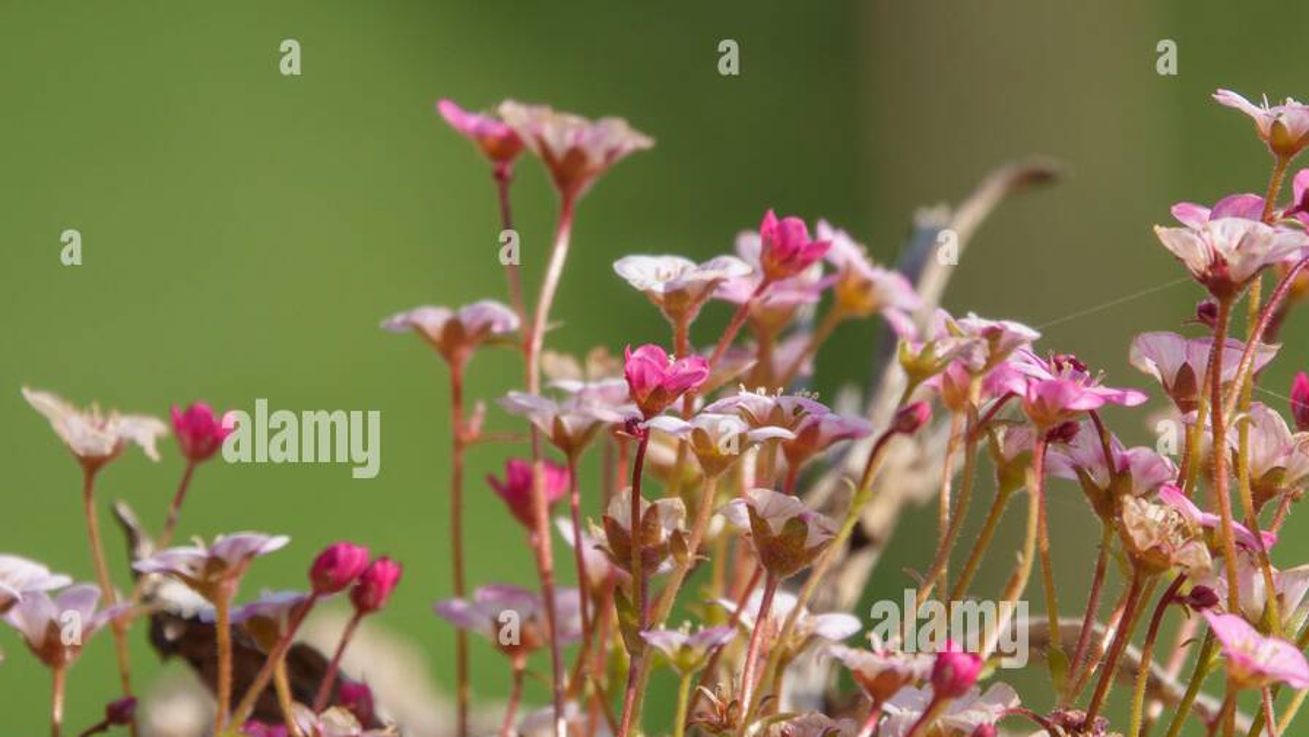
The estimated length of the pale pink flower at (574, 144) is 1.4 cm.
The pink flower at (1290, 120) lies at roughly 24.7 cm from the camera.
